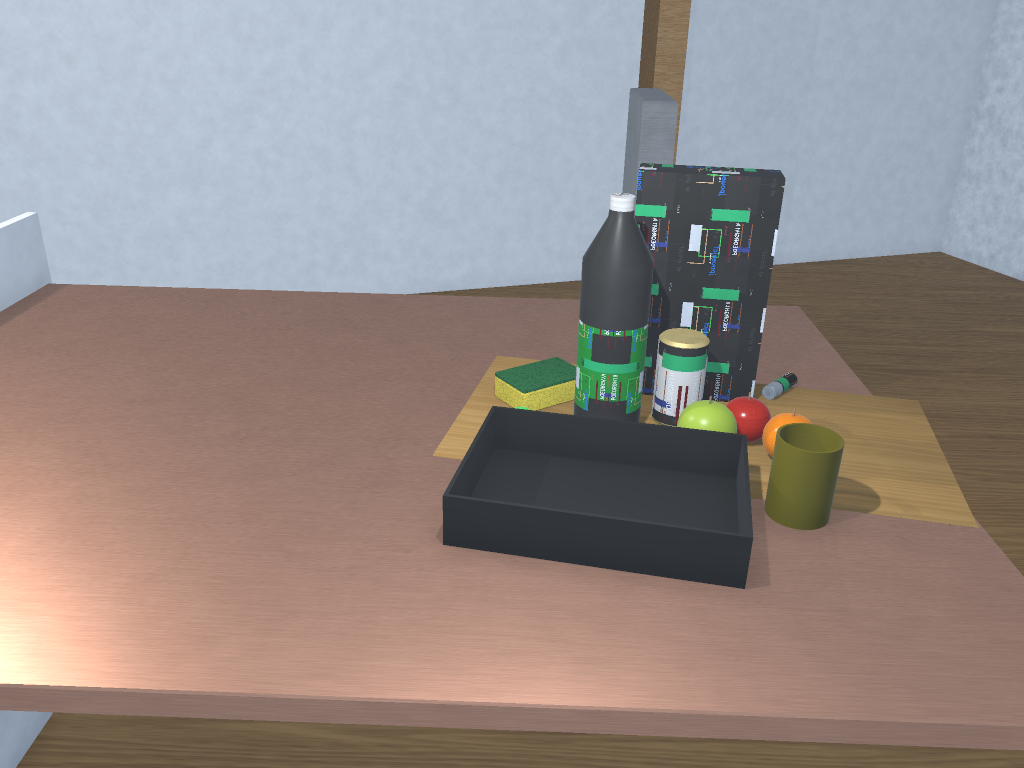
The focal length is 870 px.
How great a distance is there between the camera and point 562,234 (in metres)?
4.32

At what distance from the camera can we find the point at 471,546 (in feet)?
2.95

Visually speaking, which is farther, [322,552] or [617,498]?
[617,498]

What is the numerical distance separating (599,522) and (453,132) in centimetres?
337.0

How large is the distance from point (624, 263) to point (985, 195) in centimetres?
458.9

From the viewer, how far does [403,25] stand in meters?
3.70

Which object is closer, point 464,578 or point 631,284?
point 464,578

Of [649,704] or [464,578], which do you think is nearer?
[649,704]

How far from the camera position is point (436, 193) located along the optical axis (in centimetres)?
403.9

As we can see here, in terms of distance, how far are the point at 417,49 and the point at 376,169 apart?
545mm

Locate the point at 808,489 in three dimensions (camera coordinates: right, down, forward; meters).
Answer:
(0.318, 0.113, 0.927)

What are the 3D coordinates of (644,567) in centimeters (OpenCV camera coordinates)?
(13.2, 18.3, 86.5)

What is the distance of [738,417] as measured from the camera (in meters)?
1.10

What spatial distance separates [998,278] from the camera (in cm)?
465.0

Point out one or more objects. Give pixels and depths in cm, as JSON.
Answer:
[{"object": "mug", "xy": [803, 475], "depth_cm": 92.2}, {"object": "box", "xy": [710, 264], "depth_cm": 116.8}]

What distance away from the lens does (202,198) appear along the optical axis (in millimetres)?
3726

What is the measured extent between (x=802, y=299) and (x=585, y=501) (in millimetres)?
3571

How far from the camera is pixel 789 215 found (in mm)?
4700
